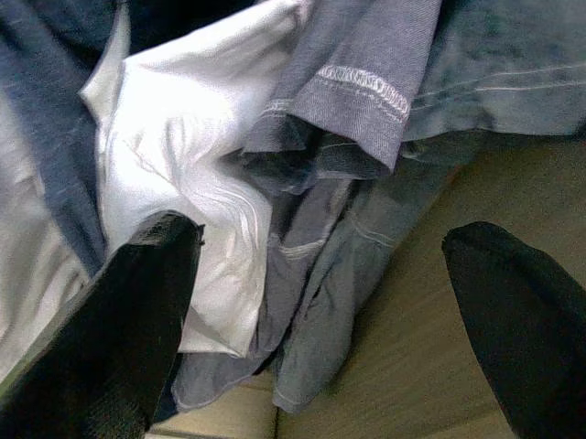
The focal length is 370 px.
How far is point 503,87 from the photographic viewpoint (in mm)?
128

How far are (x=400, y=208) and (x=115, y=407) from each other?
197 millimetres

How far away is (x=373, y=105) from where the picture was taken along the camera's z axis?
0.390ft

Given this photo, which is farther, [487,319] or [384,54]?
[384,54]

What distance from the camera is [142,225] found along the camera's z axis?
89 millimetres

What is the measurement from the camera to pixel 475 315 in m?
0.090

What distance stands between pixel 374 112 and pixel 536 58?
5.8 centimetres

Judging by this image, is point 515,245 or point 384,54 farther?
point 384,54

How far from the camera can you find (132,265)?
2.71 inches

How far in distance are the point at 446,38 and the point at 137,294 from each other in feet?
0.438

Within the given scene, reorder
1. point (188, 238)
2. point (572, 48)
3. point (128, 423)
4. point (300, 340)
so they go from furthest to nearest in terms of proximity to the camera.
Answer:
point (300, 340) > point (572, 48) > point (188, 238) > point (128, 423)

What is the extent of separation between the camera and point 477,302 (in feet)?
0.290

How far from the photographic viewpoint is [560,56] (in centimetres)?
12.0

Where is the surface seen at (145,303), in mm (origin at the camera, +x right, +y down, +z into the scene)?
(-26, 15, 67)

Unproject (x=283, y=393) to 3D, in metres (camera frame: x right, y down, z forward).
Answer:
(-0.007, 0.173, 0.366)

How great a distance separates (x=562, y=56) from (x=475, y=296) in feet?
0.294

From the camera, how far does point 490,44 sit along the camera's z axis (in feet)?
0.416
